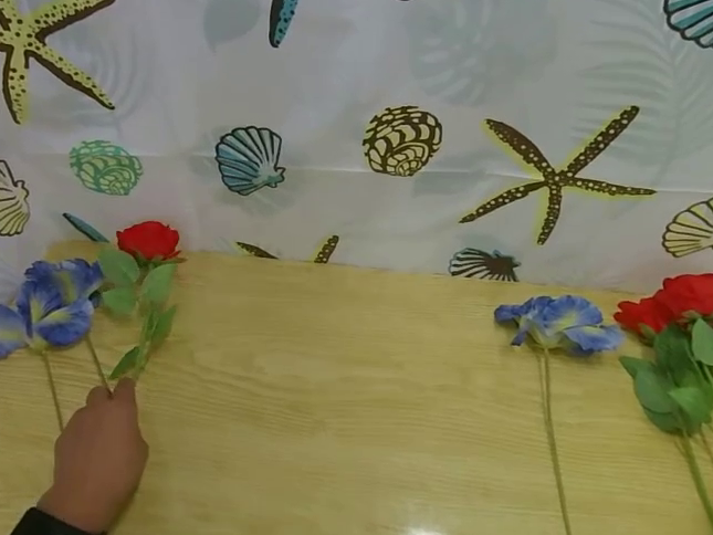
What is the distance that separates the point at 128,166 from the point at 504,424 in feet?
1.734

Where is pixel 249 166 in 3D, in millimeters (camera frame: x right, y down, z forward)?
(-123, -129, 621)

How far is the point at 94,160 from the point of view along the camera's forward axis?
0.627m

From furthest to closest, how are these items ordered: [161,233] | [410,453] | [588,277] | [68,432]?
1. [588,277]
2. [161,233]
3. [410,453]
4. [68,432]

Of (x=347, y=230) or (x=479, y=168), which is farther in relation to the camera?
(x=347, y=230)

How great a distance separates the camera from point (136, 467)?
486 millimetres

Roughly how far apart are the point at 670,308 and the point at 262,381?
1.516 ft

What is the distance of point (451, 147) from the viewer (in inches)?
23.28

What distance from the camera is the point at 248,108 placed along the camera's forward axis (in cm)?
56.1

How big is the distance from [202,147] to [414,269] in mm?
332

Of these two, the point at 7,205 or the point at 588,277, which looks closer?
the point at 7,205

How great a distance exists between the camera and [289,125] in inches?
22.61

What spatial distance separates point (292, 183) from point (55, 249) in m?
0.367

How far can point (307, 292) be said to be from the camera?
0.726 m

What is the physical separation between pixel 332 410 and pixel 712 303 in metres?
0.425

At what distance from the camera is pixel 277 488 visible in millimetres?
542

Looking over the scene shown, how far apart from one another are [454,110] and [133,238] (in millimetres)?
402

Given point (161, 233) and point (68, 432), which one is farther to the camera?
point (161, 233)

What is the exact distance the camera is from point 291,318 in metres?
0.695

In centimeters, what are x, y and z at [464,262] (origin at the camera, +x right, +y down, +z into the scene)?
(13.9, -0.8, 73.4)

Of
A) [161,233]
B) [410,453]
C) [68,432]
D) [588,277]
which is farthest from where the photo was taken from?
[588,277]

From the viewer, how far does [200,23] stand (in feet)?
1.604

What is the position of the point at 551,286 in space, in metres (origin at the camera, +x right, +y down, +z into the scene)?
(0.253, 0.026, 0.750)
